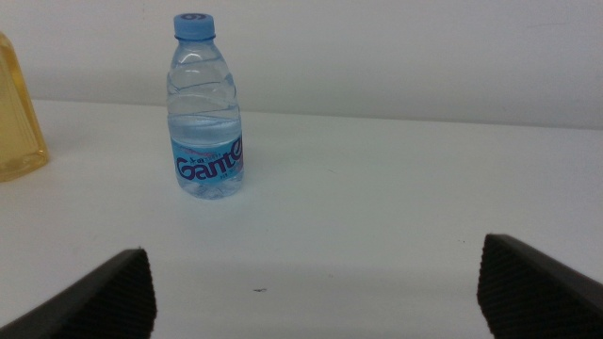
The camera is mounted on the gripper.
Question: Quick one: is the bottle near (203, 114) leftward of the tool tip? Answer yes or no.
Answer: Yes.

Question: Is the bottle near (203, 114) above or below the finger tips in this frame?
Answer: Above.

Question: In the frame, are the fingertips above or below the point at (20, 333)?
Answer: Above.

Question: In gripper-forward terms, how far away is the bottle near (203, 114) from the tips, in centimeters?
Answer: ~25.9cm.

